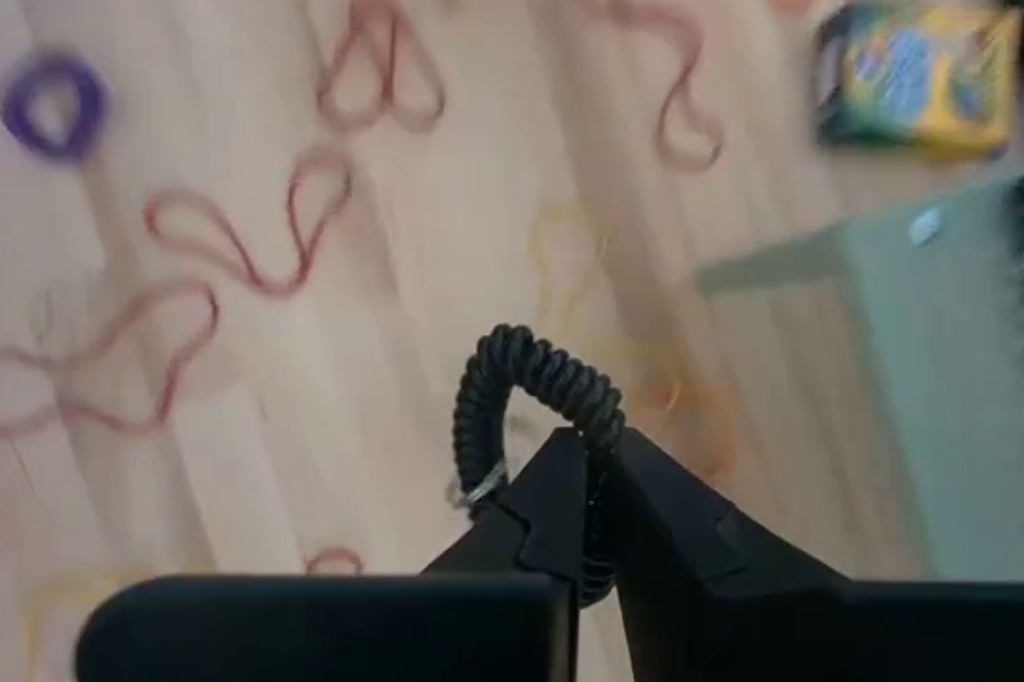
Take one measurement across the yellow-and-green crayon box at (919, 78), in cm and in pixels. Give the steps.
Real span ≈ 10.8 cm
Edges: (815, 74), (1013, 82)
Apparent span = √((1013 - 815)² + (82 - 74)²) = 198 px
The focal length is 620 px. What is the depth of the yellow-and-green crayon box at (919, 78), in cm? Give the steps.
Depth = focal length · real span / apparent span = 620 · 10.8 / 198 = 33.8 cm
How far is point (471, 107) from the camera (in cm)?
33.8
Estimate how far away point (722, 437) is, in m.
0.348
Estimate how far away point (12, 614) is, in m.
0.314
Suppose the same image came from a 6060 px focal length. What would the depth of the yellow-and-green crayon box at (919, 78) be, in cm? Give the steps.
Depth = focal length · real span / apparent span = 6060 · 10.8 / 198 = 330.5 cm
